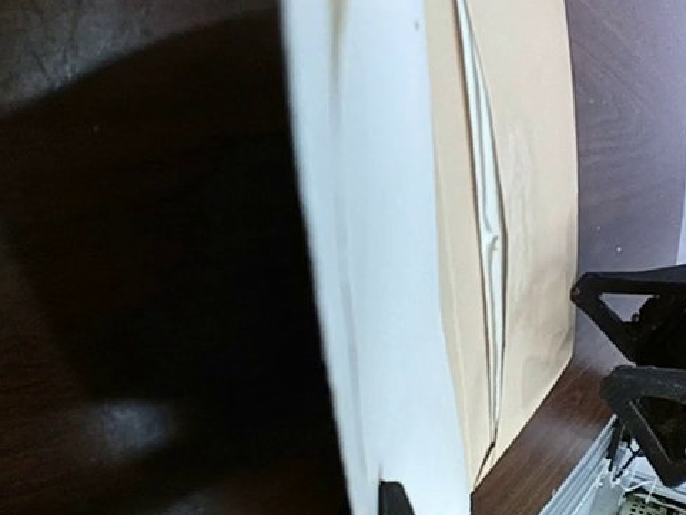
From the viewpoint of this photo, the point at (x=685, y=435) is 170 mm away.
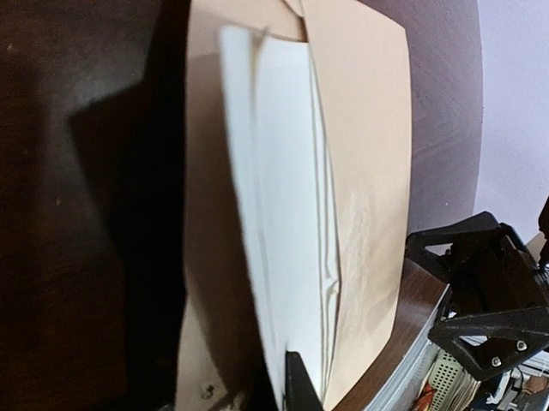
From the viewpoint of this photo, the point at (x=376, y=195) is 128 mm away.
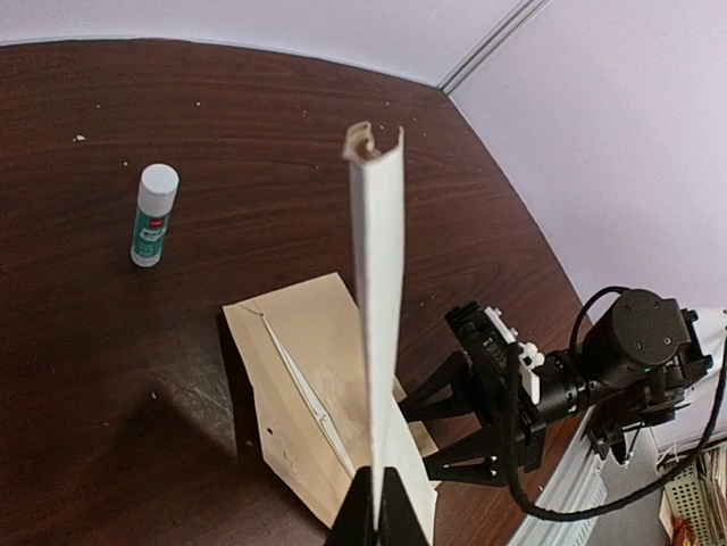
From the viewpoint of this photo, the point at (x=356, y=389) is 312 mm away.
